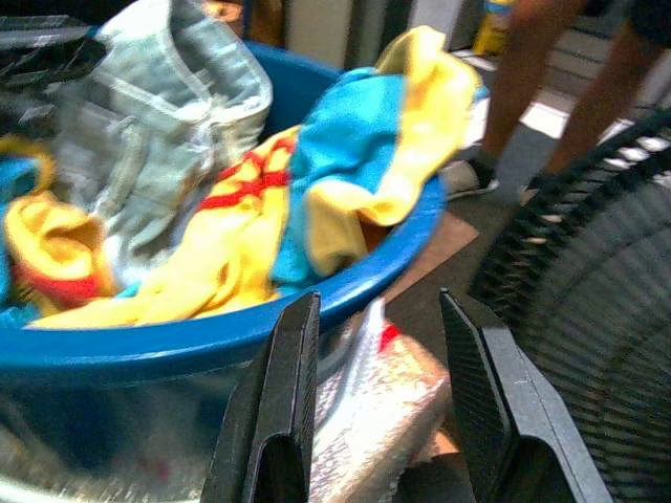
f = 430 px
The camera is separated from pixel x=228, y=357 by 124mm.
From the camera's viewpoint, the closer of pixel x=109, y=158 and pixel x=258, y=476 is pixel x=258, y=476.
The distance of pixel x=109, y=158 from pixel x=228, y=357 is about 196mm.
